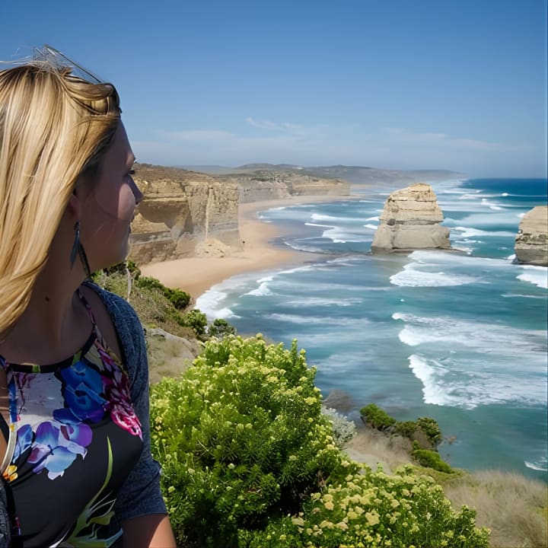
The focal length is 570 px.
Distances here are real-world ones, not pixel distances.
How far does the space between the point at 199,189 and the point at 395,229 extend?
14851 millimetres

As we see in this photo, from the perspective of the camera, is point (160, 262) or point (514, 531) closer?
point (514, 531)

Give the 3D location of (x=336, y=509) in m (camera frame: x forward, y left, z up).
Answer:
(4.67, -0.52, -1.93)

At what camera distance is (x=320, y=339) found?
20.1 m

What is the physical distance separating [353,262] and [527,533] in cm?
3027

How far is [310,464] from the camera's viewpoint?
4.87 m

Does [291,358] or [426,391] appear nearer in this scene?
[291,358]

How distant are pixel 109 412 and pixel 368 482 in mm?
4484

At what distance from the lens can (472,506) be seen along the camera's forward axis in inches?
280

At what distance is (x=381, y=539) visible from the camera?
4527 millimetres

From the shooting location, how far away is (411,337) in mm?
20312

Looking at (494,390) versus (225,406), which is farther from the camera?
(494,390)

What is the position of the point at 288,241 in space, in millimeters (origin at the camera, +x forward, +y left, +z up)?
(46344, -1209, 2635)

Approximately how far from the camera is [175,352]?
10.8 m

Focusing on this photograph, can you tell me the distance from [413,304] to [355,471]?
2042cm

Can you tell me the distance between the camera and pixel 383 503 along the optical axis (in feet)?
15.8

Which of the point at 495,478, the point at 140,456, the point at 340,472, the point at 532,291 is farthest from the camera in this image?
the point at 532,291

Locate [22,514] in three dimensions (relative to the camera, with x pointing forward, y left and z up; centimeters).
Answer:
(108, 48, -46)

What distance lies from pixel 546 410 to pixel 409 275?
1823 centimetres

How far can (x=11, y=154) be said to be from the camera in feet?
3.38

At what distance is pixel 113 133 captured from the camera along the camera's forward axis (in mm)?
1126

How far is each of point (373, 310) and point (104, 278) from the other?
13.3m

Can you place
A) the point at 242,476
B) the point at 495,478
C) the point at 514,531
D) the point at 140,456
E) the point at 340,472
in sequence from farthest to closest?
1. the point at 495,478
2. the point at 514,531
3. the point at 340,472
4. the point at 242,476
5. the point at 140,456
